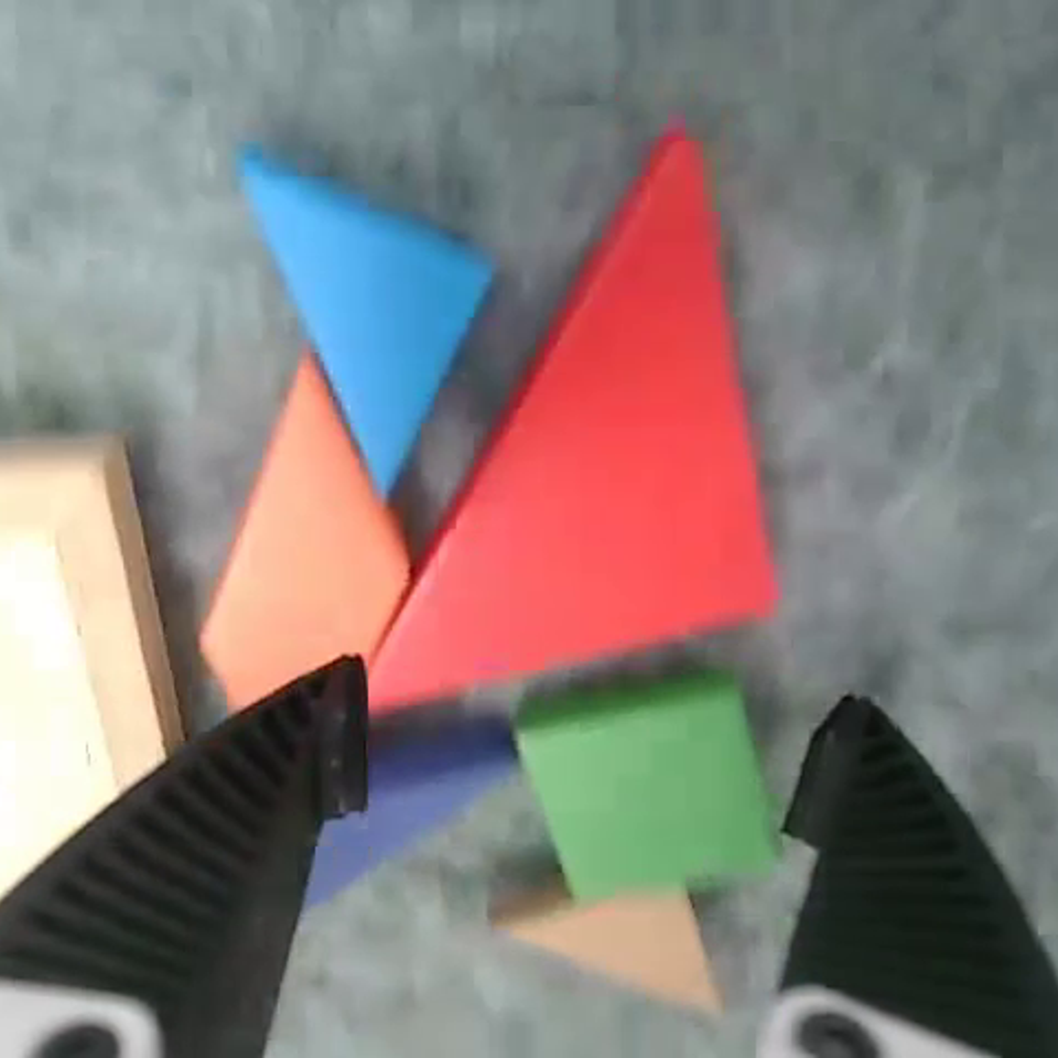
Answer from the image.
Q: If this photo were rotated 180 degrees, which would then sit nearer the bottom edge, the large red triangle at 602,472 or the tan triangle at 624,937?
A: The large red triangle
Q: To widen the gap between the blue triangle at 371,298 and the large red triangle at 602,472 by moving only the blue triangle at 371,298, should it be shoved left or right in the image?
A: Left
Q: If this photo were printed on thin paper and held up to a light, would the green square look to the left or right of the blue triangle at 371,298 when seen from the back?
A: Left
